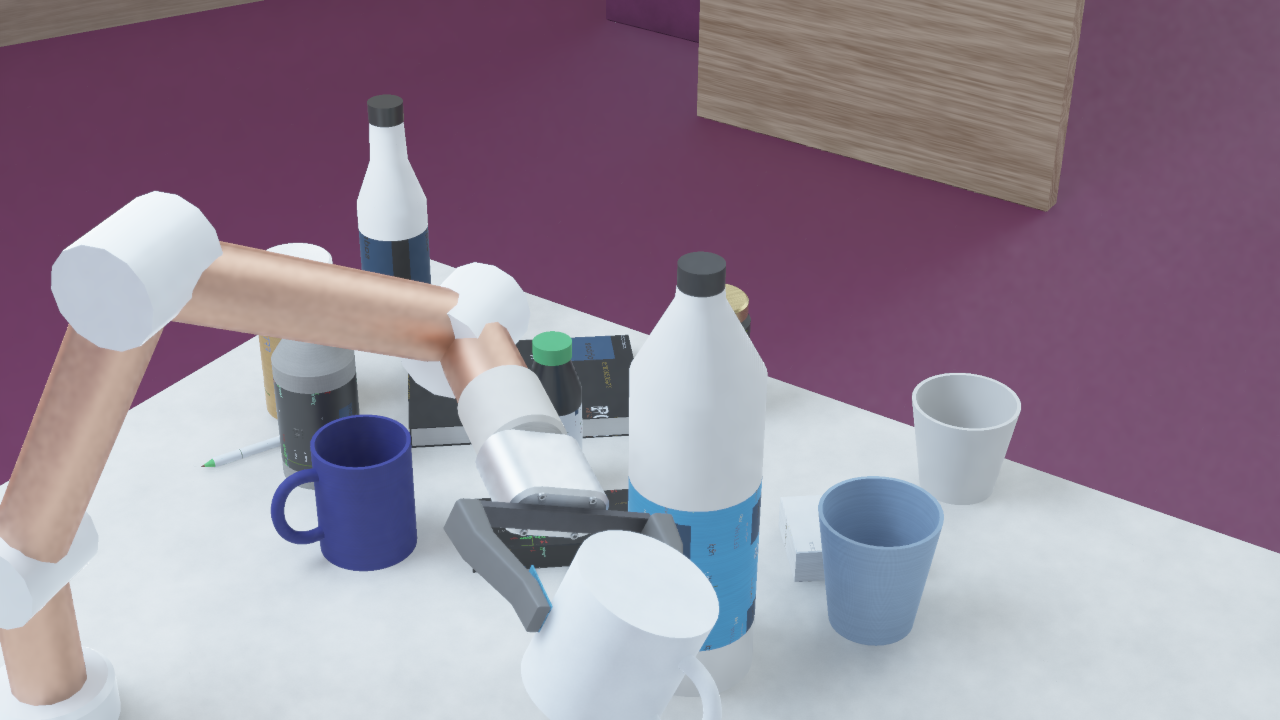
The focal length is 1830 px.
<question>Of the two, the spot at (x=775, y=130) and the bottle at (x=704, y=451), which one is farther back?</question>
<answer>the spot at (x=775, y=130)</answer>
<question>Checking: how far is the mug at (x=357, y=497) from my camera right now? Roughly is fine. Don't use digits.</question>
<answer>one hundred thirty-three centimetres</answer>
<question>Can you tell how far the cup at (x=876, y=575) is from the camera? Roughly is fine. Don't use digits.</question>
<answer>one hundred twenty-five centimetres</answer>
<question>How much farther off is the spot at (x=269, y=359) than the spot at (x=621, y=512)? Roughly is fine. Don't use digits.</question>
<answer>forty-two centimetres</answer>
